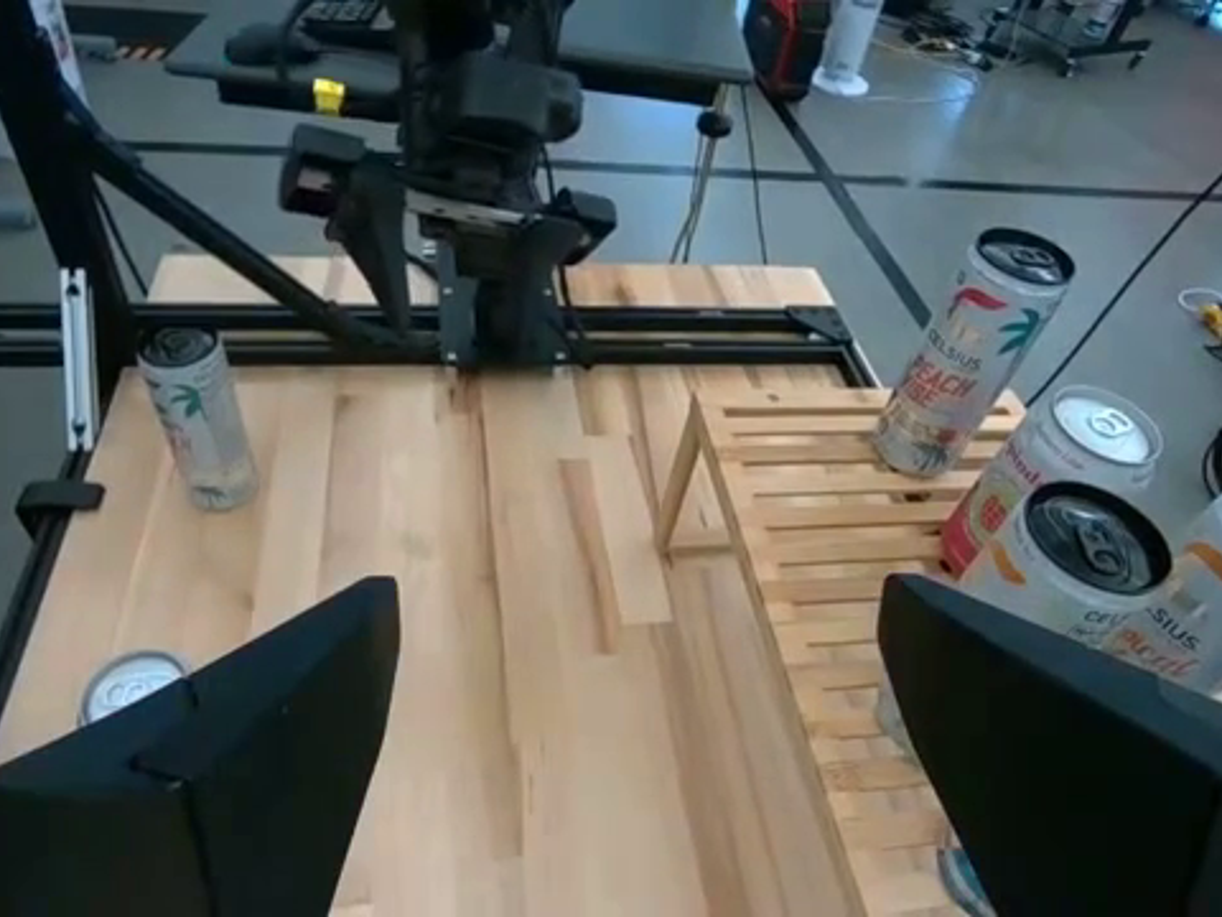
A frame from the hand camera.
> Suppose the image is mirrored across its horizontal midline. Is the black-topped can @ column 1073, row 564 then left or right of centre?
right
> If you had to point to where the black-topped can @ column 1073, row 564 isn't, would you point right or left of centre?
left
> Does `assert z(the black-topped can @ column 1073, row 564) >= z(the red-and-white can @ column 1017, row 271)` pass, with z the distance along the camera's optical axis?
no
